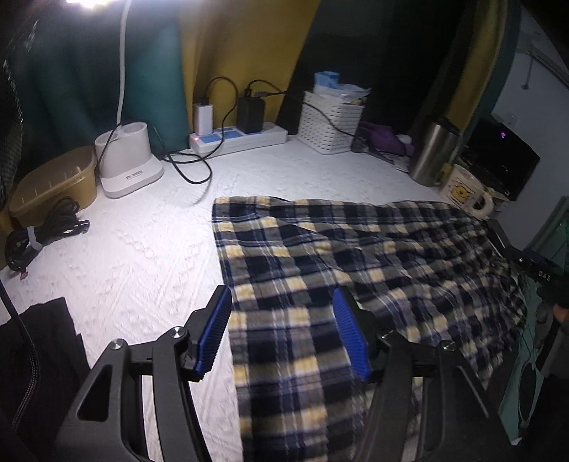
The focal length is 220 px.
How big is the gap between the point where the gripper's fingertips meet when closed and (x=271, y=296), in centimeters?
7.1

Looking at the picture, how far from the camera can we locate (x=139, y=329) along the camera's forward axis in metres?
0.155

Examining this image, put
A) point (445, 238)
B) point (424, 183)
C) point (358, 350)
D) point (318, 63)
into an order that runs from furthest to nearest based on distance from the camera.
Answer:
point (424, 183), point (318, 63), point (445, 238), point (358, 350)

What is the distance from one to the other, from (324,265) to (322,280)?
0.019 metres

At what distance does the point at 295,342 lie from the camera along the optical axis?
0.150 metres

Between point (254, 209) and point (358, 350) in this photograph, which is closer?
point (358, 350)

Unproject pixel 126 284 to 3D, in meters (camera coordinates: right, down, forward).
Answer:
(-0.161, 0.049, 0.180)

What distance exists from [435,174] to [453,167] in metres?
0.054

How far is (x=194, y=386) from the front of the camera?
0.131m

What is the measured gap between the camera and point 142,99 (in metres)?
0.221

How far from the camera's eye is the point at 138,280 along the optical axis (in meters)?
0.187

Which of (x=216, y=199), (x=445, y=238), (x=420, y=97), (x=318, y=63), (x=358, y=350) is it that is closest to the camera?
(x=358, y=350)

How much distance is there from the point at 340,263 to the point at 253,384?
0.502 feet

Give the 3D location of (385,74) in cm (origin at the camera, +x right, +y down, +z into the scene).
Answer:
(30.7, -48.2, 46.5)

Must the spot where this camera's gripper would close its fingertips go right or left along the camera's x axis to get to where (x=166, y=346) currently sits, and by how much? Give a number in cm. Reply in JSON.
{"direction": "left", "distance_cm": 4.3}

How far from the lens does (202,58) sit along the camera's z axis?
0.845ft

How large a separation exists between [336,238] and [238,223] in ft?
0.379

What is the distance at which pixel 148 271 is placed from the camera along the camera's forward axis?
19.6cm

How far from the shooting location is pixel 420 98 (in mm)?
566

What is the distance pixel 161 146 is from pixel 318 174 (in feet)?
0.919

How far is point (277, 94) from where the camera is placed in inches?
13.99

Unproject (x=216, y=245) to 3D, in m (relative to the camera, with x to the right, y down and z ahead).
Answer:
(-0.067, 0.009, 0.216)

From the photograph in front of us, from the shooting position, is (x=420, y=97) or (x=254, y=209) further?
(x=420, y=97)

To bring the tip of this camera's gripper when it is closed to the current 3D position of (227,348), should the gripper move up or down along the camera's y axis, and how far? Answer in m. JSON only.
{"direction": "down", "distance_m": 0.057}

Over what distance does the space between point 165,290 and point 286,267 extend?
0.124 m

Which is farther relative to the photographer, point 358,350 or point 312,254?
point 312,254

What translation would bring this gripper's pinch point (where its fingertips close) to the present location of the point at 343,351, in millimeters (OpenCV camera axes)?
(45, 49, 9)
